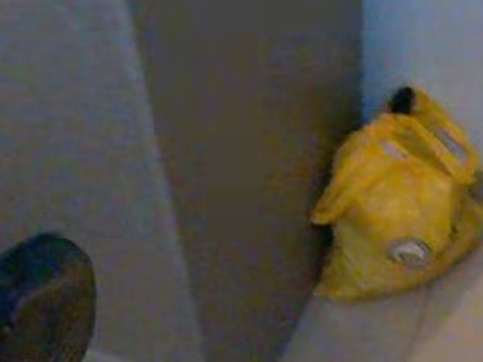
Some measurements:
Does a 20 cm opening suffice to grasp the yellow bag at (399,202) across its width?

No

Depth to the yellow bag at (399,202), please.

Close to 90.7 cm.

